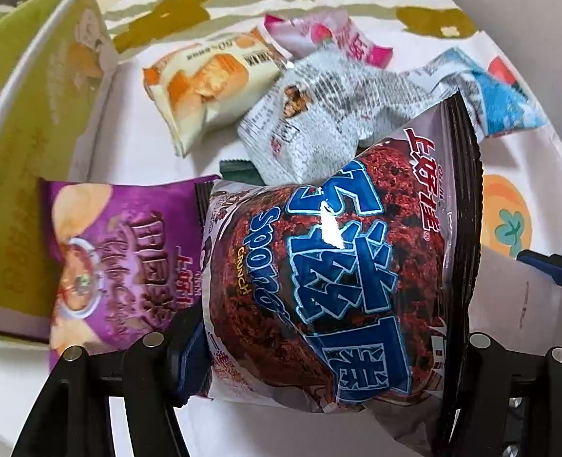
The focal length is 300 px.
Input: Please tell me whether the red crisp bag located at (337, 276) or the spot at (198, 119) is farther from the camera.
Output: The spot at (198, 119), it's more distant.
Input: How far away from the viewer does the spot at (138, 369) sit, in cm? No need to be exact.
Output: Maybe 7cm.
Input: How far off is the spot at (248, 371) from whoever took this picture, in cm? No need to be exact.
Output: I'd estimate 9cm.
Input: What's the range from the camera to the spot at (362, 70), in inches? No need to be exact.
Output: The depth is 6in.
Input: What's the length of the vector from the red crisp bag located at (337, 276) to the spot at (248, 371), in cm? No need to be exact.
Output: ~4cm
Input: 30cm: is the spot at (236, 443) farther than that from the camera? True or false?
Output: False.
